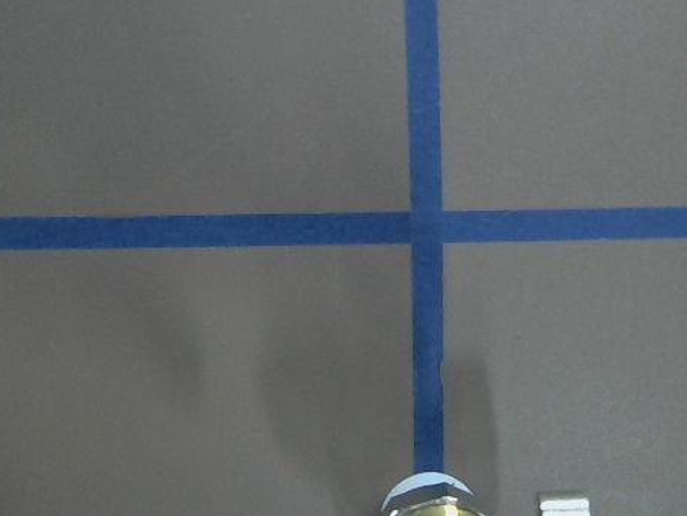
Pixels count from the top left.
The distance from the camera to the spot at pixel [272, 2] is 21.4 centimeters.
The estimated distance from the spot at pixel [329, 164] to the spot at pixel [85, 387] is 10.5 centimeters.
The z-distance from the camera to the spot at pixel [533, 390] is 22.3 centimeters.
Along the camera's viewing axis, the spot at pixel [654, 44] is 21.0 centimeters out.
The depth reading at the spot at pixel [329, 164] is 21.9 centimeters.
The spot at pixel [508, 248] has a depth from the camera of 21.9 centimeters.
